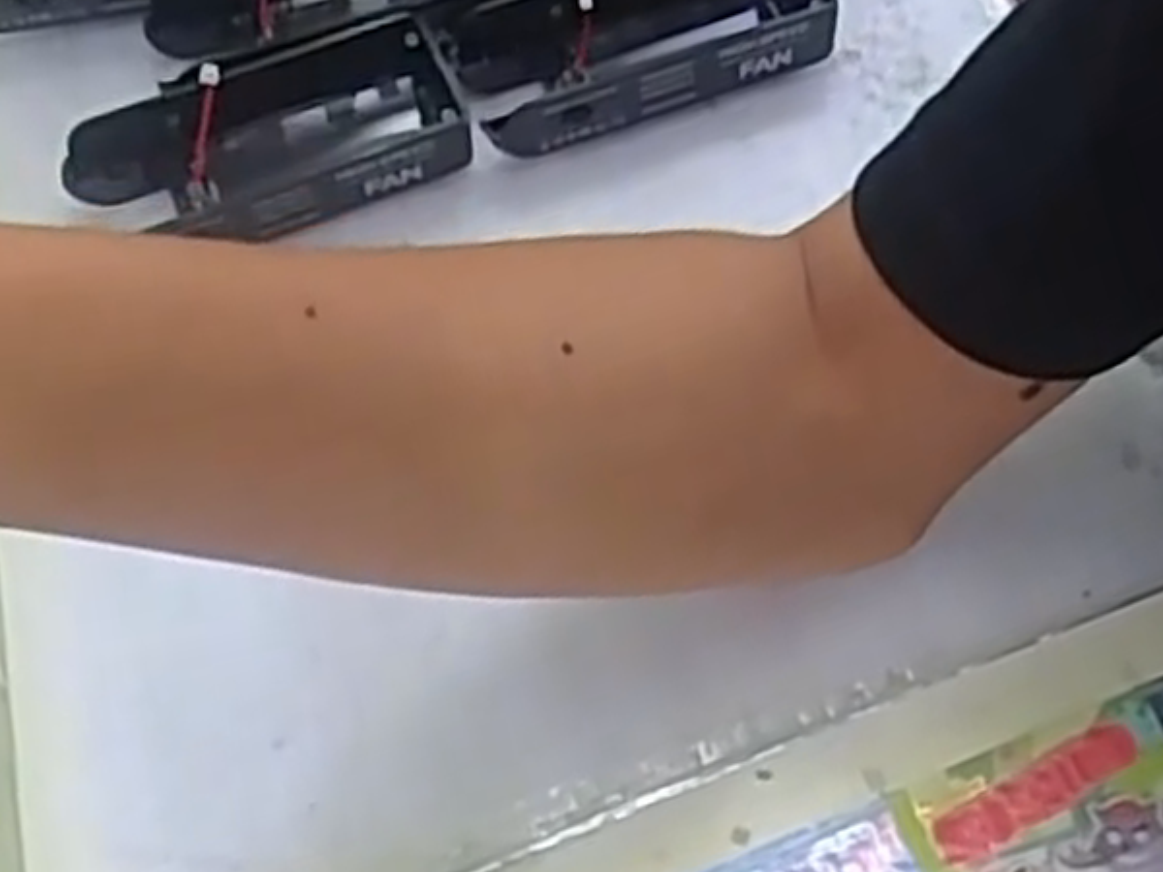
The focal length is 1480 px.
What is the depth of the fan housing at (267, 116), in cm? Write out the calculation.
Endpoints: (75, 199), (447, 66)
Physical size: about 11.2 cm
Size in the image = sqrt((447 - 75)^2 + (199 - 66)^2) = 395 px
Depth = focal length * physical size / size in the image = 1480 * 11.2 / 395 = 42.0 cm
